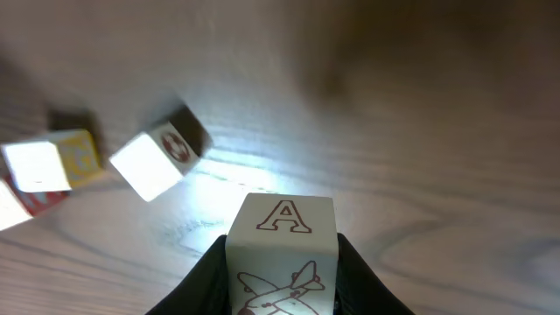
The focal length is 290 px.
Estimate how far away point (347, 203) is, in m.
0.18
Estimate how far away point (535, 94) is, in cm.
15.3
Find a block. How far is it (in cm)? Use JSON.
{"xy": [281, 241], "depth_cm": 7.8}
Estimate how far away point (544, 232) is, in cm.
17.8
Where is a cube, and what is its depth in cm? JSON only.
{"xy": [154, 160], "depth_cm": 15.3}
